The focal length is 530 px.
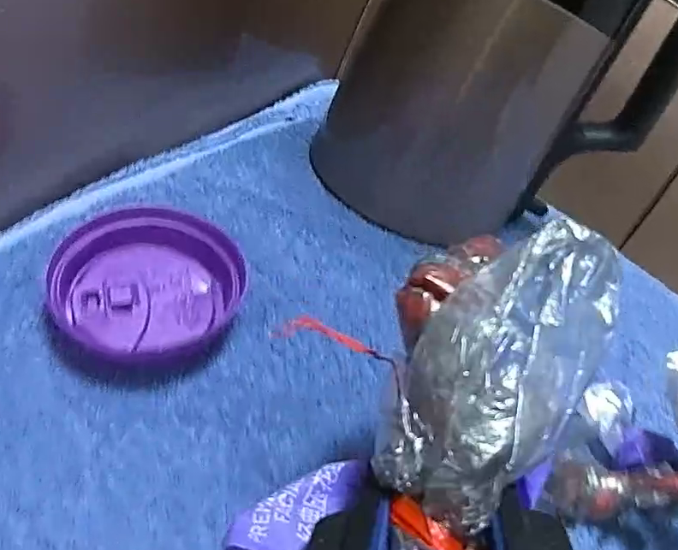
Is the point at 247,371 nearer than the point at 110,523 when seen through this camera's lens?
No

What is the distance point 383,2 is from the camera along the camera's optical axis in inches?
11.24

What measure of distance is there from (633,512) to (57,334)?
0.886 ft

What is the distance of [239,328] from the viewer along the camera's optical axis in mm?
224

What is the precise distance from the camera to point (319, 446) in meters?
0.192

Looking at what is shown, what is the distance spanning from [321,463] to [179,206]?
0.157 m

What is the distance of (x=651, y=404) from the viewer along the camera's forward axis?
0.888 feet

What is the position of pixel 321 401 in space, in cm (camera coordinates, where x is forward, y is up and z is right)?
(20.8, -5.1, -0.8)

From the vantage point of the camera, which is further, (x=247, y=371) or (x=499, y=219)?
(x=499, y=219)

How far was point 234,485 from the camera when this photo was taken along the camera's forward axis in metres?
0.170

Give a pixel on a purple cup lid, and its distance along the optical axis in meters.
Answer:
(147, 287), 0.218 meters

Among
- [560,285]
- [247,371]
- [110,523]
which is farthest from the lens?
[247,371]

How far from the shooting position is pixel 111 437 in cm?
16.8

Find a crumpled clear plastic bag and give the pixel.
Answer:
(507, 373)

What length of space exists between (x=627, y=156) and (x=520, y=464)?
996 mm

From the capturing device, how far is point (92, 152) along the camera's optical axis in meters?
0.255

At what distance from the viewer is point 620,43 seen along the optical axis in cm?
26.5

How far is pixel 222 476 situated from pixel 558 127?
10.46 inches

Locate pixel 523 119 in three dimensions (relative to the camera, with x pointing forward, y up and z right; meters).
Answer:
(0.275, 0.090, 0.100)
